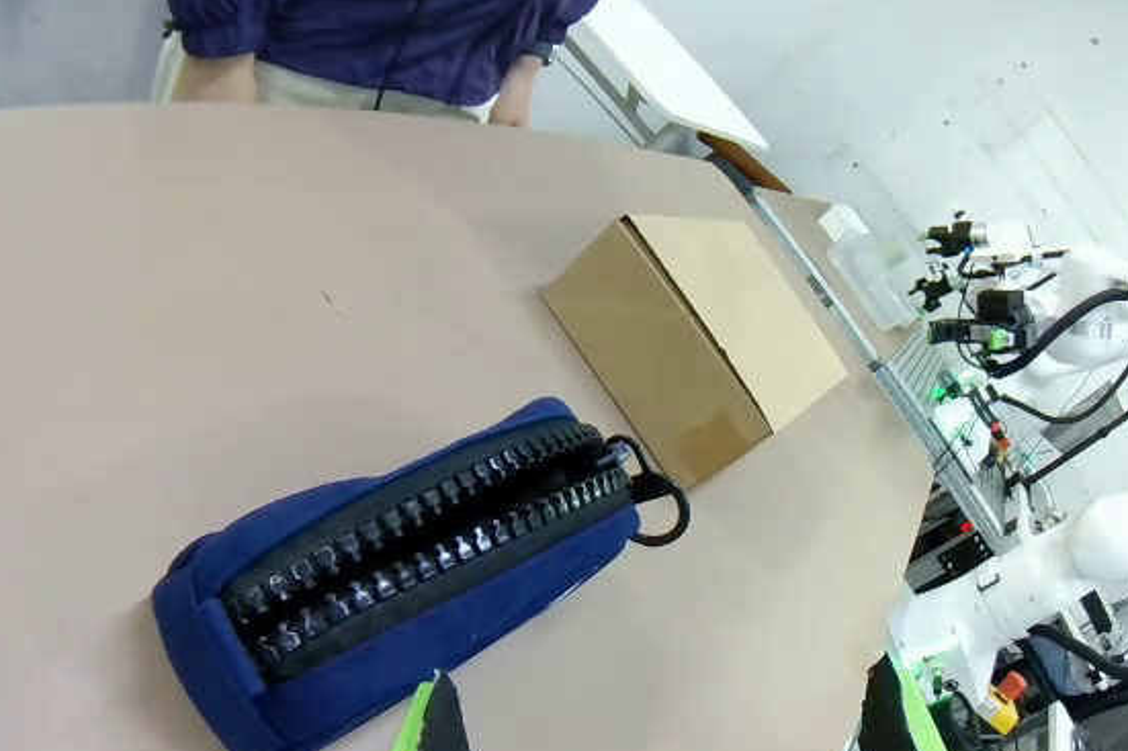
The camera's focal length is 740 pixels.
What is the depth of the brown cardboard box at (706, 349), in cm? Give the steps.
True size ≈ 17.6 cm
Edges: (618, 222), (767, 435)
Apparent size = √((767 - 618)² + (435 - 222)²) = 260 px
Depth = focal length · true size / apparent size = 740 · 17.6 / 260 = 50.1 cm
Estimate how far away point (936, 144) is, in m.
2.86
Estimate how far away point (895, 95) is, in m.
2.87
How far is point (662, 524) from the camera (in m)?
0.50
